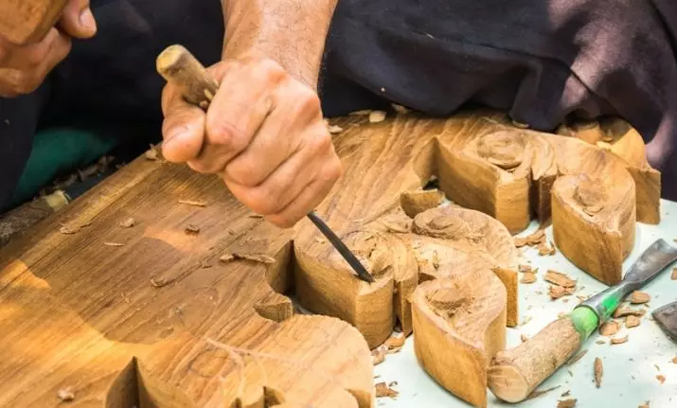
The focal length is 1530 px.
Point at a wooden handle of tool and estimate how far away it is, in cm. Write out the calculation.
Location: (532, 361)
Edge pixels: (492, 392), (575, 328)
Size in pixels = √((575 − 492)² + (392 − 328)²) = 105 px
Real size ≈ 7.0 cm
Depth = focal length × real size / size in pixels = 1530 × 7.0 / 105 = 102.0 cm
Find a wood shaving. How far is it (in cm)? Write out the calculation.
Location: (247, 257)
Edge pixels: (221, 257), (274, 258)
Size in pixels = √((274 − 221)² + (258 − 257)²) = 53 px
Real size ≈ 3.7 cm
Depth = focal length × real size / size in pixels = 1530 × 3.7 / 53 = 106.8 cm
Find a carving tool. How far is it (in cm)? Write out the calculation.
Location: (202, 97)
Edge pixels: (164, 50), (372, 281)
Size in pixels = √((372 − 164)² + (281 − 50)²) = 311 px
Real size ≈ 18.5 cm
Depth = focal length × real size / size in pixels = 1530 × 18.5 / 311 = 91.0 cm
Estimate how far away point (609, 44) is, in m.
1.217
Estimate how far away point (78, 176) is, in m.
1.276
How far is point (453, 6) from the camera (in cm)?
124.6
